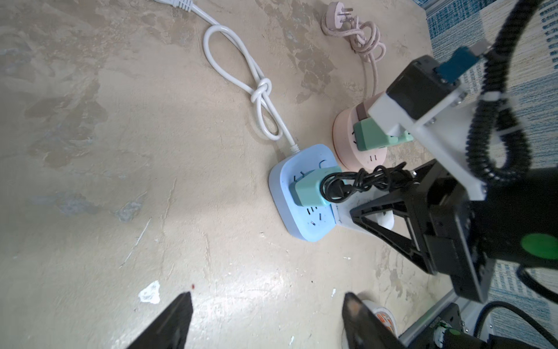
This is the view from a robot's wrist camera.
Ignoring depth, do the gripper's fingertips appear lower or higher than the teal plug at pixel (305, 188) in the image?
lower

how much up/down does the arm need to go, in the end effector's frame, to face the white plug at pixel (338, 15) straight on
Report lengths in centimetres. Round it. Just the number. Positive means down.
-15

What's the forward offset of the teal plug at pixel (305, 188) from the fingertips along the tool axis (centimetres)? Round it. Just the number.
11

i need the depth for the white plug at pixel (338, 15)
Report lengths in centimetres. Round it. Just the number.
31

